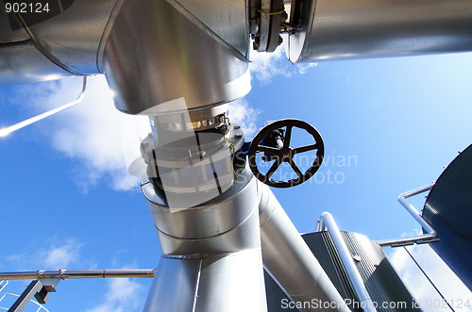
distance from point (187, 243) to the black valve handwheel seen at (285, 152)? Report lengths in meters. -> 0.509 meters
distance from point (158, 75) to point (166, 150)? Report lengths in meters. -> 0.277 meters
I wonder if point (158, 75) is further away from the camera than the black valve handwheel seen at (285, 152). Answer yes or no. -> no
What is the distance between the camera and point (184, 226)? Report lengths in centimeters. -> 107.2 centimeters
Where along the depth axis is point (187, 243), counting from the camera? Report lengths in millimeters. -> 1097 millimeters
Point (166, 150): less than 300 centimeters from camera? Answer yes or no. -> yes
